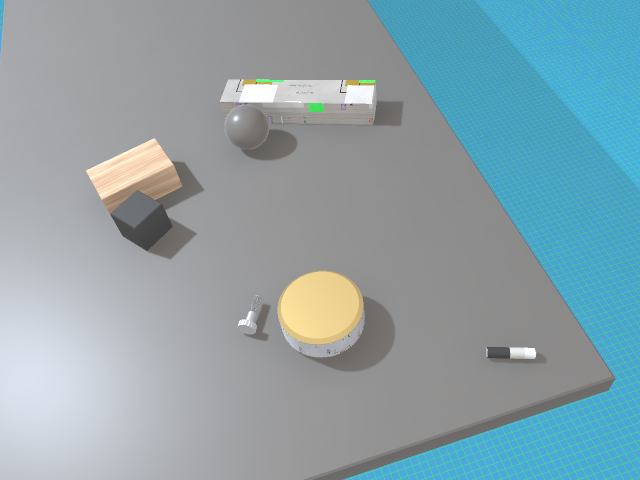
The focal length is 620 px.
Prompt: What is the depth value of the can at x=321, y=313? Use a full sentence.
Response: The camera sees the can at x=321, y=313 at a depth of 0.598 meters.

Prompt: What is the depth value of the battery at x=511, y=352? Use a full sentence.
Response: The camera sees the battery at x=511, y=352 at a depth of 0.579 meters.

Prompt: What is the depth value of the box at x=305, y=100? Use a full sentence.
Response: The camera sees the box at x=305, y=100 at a depth of 0.796 meters.

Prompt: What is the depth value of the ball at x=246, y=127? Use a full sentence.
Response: The camera sees the ball at x=246, y=127 at a depth of 0.761 meters.

